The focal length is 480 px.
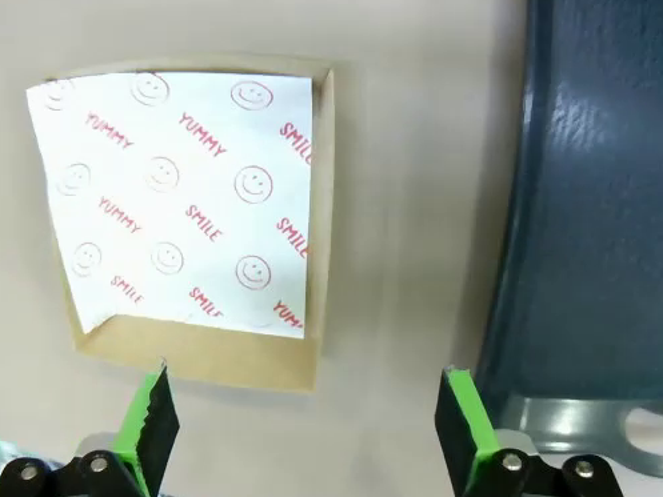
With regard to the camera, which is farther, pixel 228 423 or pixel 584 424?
pixel 228 423

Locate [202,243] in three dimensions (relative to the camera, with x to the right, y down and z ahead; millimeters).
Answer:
(-63, -3, 231)

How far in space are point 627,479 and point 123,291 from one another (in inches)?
13.32

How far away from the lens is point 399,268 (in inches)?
8.81

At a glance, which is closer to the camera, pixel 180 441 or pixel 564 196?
pixel 564 196

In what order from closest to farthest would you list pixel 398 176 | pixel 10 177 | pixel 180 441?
pixel 398 176
pixel 10 177
pixel 180 441

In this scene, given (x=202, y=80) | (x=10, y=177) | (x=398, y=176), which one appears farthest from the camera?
(x=10, y=177)

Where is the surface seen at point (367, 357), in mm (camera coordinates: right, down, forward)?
(19, 55, 241)

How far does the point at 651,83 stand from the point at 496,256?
11.1cm

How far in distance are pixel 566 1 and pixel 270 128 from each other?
0.143m

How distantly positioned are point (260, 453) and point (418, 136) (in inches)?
7.95

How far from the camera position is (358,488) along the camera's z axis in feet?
0.900

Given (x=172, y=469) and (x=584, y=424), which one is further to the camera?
(x=172, y=469)

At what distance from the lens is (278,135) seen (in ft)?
0.687

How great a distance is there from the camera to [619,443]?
0.725 ft

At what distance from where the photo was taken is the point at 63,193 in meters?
0.200

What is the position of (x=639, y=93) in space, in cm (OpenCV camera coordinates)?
(13.8, -6.8, 17.8)

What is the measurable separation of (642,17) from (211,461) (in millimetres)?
339

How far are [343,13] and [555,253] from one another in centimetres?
14.2

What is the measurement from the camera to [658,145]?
0.184 m

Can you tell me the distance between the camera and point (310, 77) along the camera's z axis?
18.7 cm

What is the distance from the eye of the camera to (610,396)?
22.9 cm

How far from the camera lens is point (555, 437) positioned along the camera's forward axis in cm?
22.3
